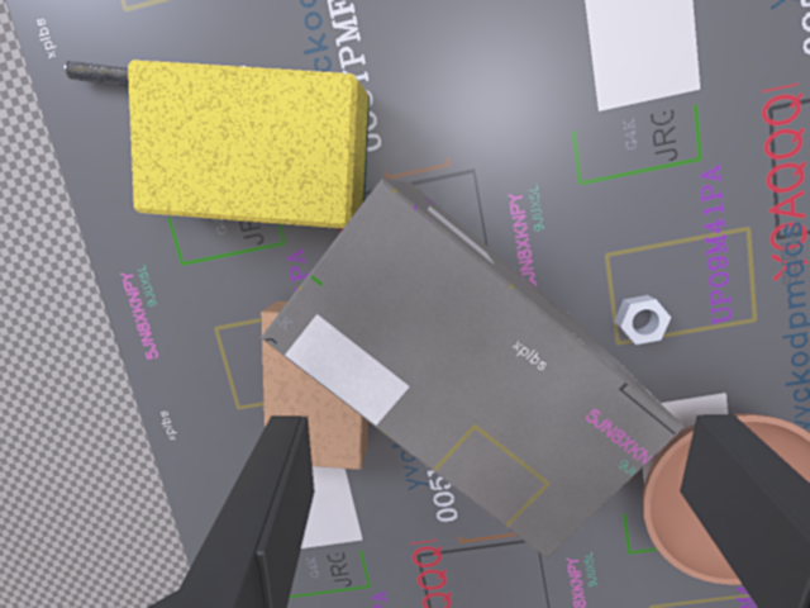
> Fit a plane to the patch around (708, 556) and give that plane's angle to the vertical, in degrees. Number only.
34
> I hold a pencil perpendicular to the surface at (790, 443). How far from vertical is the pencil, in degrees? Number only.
53
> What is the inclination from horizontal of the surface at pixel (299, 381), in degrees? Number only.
0
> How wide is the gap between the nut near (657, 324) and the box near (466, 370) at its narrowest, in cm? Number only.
2.1
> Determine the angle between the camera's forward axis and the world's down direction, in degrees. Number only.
13
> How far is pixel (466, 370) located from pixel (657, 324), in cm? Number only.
14.9
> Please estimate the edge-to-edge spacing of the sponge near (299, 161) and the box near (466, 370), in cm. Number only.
0.7
